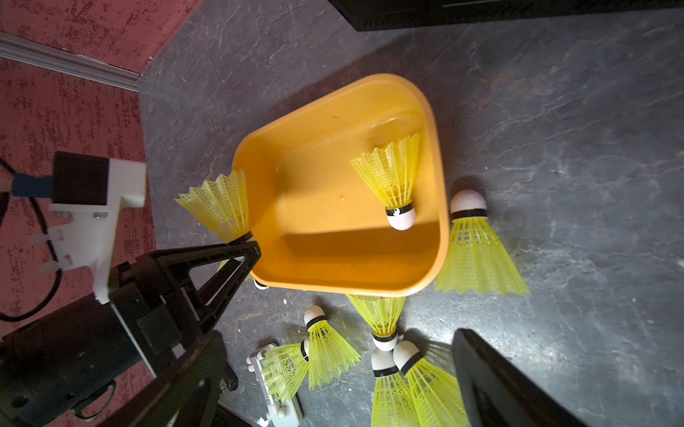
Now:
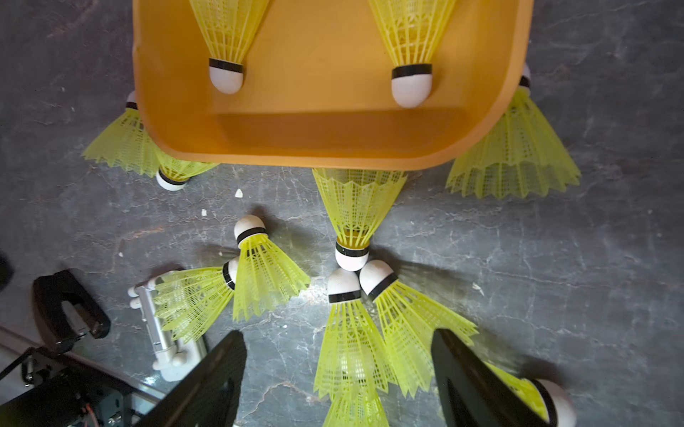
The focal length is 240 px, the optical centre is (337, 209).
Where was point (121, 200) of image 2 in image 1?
[235, 293]
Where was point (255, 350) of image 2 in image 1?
[332, 407]
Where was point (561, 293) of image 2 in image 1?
[570, 372]
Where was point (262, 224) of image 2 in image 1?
[322, 312]
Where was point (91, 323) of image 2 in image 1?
[227, 380]
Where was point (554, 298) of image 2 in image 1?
[564, 377]
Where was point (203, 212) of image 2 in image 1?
[284, 301]
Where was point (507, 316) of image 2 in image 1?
hidden
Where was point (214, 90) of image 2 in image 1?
[280, 221]
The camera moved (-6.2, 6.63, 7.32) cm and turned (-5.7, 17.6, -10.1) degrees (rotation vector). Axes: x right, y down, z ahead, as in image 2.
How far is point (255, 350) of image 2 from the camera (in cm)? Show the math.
In image 1: (332, 407)
Lens distortion: small, but non-square pixels can throw off triangulation
Estimated depth ~ 24.6 cm
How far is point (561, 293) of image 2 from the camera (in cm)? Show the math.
In image 1: (570, 372)
Lens distortion: small, but non-square pixels can throw off triangulation
Estimated depth ~ 16.5 cm
